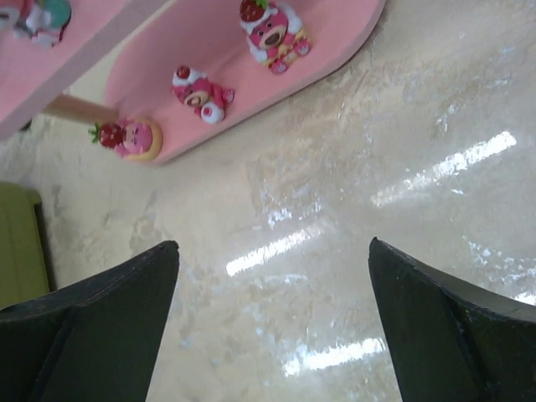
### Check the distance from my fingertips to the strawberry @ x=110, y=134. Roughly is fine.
31 cm

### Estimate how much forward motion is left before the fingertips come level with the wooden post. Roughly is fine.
26 cm

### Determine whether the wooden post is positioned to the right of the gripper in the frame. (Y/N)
N

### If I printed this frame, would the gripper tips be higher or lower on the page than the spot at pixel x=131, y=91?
lower

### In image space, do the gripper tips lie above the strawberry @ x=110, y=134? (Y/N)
N

